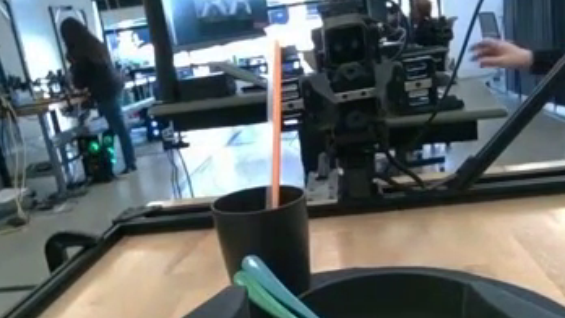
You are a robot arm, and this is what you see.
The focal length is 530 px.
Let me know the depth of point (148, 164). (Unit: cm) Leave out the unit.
529.7
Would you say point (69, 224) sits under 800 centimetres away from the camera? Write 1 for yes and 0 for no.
1
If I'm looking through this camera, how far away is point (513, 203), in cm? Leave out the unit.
70.2
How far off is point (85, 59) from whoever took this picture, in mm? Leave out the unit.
4814
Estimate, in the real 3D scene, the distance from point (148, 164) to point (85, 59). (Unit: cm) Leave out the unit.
113.4
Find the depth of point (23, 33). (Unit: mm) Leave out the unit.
5447
